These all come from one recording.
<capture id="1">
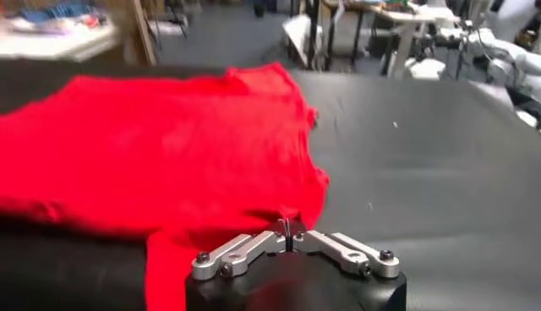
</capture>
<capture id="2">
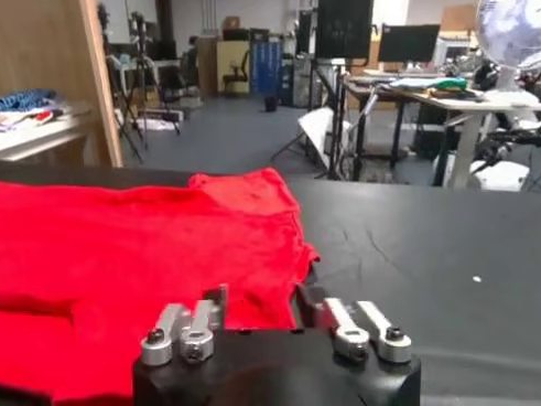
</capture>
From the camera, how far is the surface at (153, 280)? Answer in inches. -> The camera is 12.9 inches from the surface at (153, 280).
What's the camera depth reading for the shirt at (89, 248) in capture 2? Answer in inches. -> Depth: 14.6 inches.
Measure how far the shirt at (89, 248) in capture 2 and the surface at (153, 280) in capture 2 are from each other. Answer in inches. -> approx 3.8 inches
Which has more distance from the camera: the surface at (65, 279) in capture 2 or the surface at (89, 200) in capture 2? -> The surface at (89, 200) in capture 2 is the farther one.
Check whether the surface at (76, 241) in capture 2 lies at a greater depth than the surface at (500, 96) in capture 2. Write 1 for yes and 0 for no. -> 0
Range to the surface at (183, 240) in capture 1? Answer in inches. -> About 9.5 inches from the camera.
